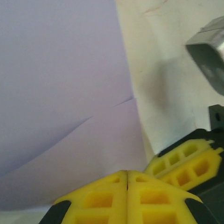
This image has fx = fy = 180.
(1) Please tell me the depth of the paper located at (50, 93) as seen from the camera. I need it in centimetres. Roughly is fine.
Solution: The paper located at (50, 93) sits about 8 centimetres away.
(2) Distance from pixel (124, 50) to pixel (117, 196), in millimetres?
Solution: Close to 78 millimetres.
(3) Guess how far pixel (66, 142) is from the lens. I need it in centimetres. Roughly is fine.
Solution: It's roughly 9 centimetres from the lens.
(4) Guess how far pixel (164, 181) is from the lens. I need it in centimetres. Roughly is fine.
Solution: Its depth is about 11 centimetres.
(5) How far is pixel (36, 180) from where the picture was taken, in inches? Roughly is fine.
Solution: 3 inches from the camera.
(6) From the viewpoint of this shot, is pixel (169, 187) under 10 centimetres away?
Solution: yes
